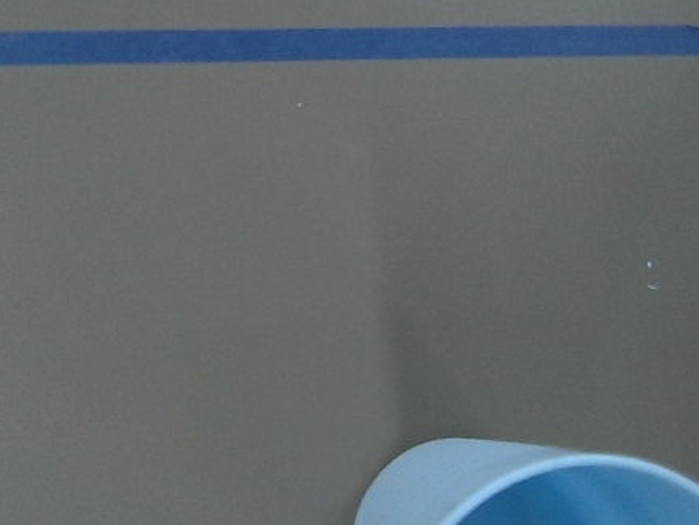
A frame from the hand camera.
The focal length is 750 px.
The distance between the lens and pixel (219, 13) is 0.218 meters.
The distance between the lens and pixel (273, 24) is 0.220 meters.
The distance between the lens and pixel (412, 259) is 0.224 meters.
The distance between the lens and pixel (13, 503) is 0.201 meters.
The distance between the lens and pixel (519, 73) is 0.233 meters.
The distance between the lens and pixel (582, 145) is 0.235 meters.
